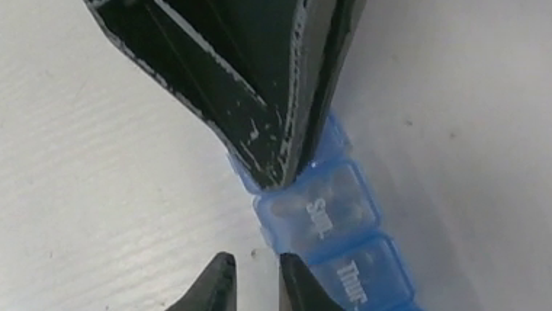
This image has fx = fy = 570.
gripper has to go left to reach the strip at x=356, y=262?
No

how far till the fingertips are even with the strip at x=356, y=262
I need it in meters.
0.027

